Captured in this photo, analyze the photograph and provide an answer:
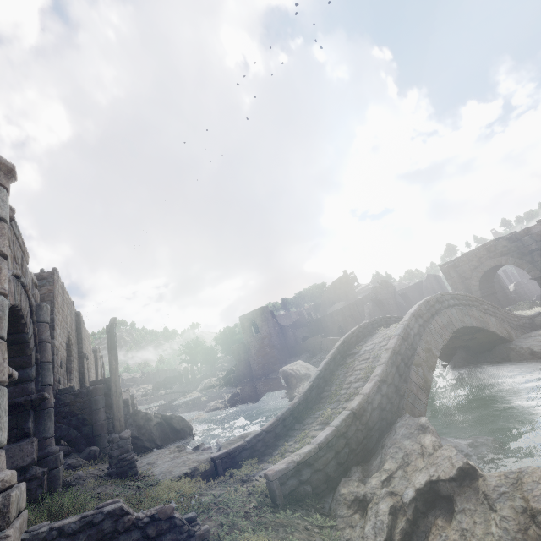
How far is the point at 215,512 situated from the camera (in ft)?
16.8

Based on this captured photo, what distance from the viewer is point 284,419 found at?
1016 cm

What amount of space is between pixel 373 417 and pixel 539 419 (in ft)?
22.6

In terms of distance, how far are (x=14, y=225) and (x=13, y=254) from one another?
0.77m

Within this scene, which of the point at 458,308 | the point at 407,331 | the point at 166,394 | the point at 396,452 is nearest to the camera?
the point at 396,452

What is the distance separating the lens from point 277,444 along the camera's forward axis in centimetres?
945

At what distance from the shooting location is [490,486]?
3986 millimetres

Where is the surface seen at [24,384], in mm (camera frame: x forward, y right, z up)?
(6977, -6333, -2932)

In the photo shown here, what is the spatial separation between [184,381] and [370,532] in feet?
273

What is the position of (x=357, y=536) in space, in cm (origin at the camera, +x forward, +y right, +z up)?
(458, 148, -450)

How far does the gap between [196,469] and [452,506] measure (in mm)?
7226

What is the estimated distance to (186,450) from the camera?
1343 centimetres

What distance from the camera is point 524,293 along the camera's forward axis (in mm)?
33688

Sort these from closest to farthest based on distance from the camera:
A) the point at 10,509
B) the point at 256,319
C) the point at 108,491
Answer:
the point at 10,509, the point at 108,491, the point at 256,319

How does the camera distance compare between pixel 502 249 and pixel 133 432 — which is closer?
pixel 133 432

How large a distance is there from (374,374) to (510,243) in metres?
20.2

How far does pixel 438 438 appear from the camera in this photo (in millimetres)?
6039

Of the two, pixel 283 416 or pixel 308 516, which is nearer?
pixel 308 516

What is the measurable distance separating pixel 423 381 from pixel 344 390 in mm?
2761

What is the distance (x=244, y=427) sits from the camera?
65.5ft

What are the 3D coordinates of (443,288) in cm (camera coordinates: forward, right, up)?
(4391, 2806, -295)

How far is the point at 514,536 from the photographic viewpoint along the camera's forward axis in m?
3.29

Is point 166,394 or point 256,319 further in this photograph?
point 166,394
